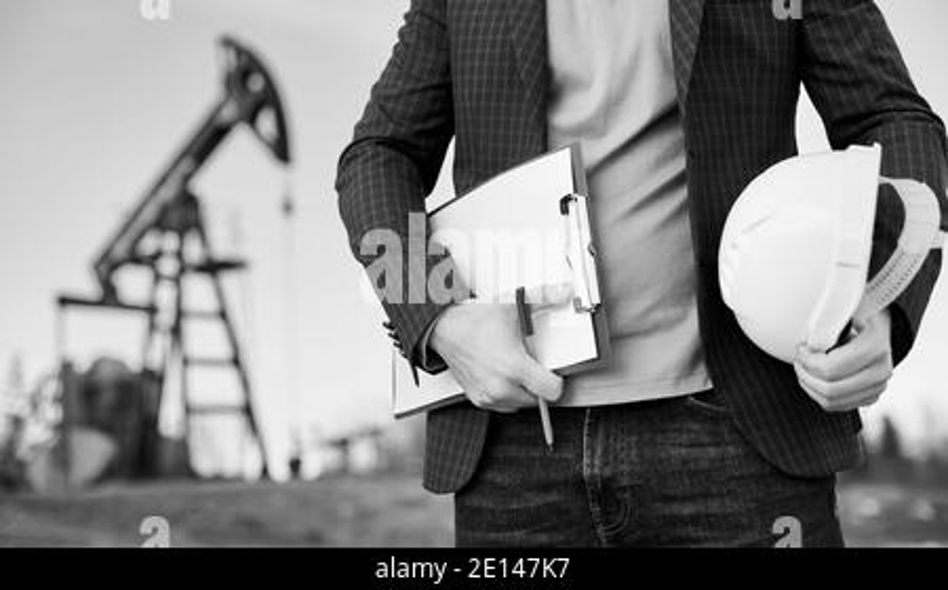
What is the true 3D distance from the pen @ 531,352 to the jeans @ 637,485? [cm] about 16.2 cm
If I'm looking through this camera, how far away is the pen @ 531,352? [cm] about 147.9 cm
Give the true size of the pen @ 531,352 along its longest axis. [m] about 0.148 m
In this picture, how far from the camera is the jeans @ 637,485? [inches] about 59.4 in
